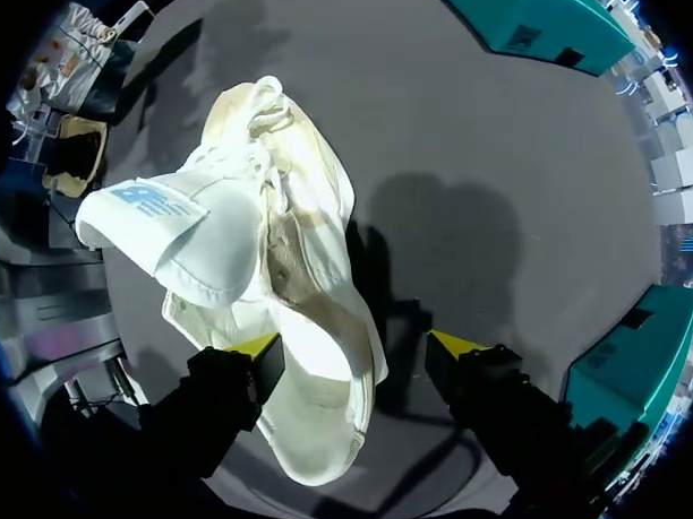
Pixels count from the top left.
> Camera distance of the spot at (485, 165)?
About 7.1 in.
> Camera distance of the spot at (454, 169)?
About 7.2 in.
> Camera distance of the spot at (502, 291)?
About 7.2 in.
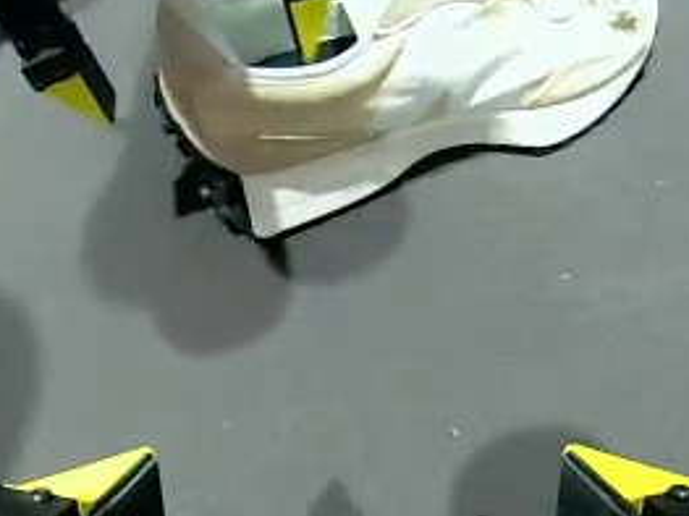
> Camera distance of the spot at (559, 446)?
About 8.1 in.
> Camera distance of the spot at (685, 313)?
About 8.8 in.
> Camera distance of the spot at (53, 501)?
About 2.8 in.
